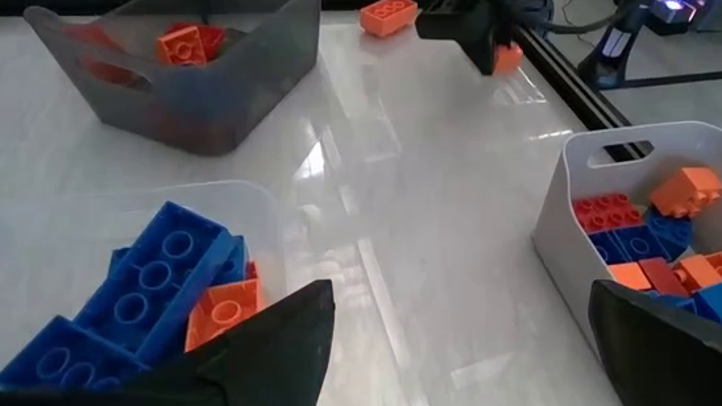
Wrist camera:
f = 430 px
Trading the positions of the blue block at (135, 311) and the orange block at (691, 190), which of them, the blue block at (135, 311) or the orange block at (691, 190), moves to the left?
the orange block

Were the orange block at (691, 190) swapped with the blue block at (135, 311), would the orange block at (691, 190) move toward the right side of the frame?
no

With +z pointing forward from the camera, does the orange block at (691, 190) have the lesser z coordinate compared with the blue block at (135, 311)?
no

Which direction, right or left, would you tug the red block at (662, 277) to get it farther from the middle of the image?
right

